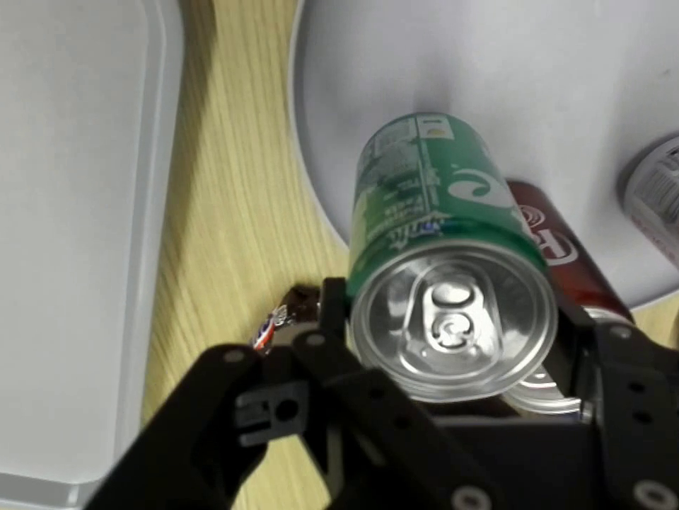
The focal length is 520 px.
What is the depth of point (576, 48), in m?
0.237
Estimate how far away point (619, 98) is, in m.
0.248
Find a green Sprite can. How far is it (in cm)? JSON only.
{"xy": [443, 176], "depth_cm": 15.8}
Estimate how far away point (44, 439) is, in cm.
37.2
